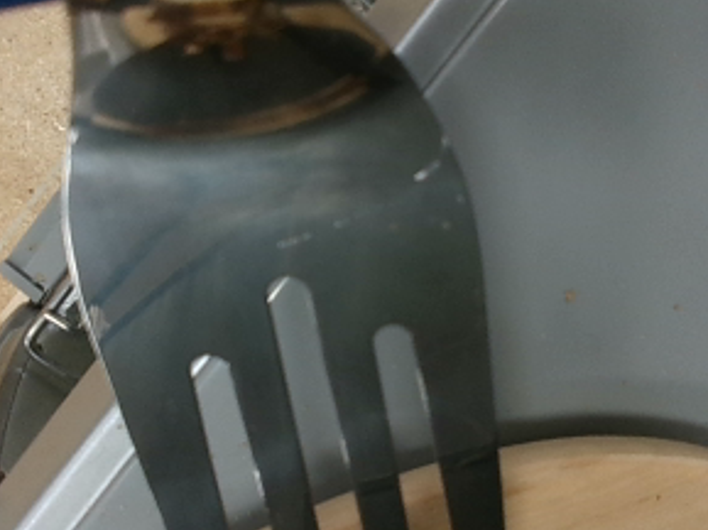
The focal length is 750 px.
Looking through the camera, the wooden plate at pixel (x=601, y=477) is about 14 centimetres away.
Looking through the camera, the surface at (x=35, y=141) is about 37 centimetres away.
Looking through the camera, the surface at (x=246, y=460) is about 15 centimetres away.
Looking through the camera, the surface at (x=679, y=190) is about 15 centimetres away.
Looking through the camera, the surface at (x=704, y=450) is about 15 centimetres away.
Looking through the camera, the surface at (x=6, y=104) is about 36 centimetres away.
